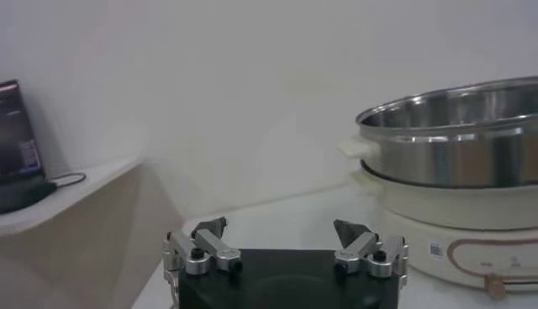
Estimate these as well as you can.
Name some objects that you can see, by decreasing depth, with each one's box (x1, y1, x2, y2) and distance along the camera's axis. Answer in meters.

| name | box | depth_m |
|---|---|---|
| black laptop | [0, 81, 55, 213] | 0.499 |
| white electric steamer pot | [338, 77, 538, 298] | 0.313 |

